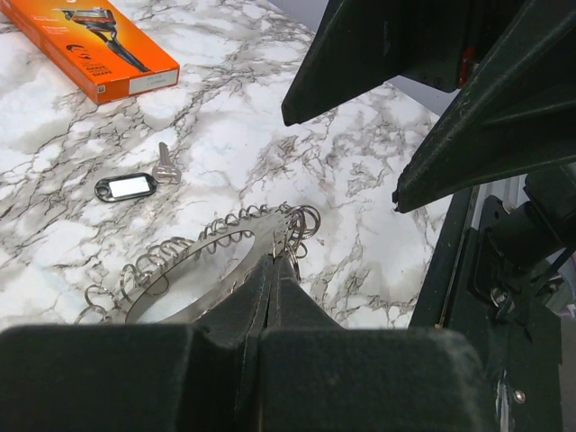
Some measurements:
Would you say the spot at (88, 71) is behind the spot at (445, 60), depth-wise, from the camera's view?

Yes.

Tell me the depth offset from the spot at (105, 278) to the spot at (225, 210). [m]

Relative to the camera, the spot at (225, 210) is deeper than the spot at (105, 278) by 0.075 m.

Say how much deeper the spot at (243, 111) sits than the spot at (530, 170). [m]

Along the optical axis, the spot at (243, 111) is offset behind the spot at (530, 170) by 0.293 m.

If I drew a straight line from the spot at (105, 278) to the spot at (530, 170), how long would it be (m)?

The Euclidean distance from the spot at (105, 278) to the spot at (530, 170) measures 0.255 m.

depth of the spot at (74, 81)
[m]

The depth at the spot at (74, 81) is 0.344 m.

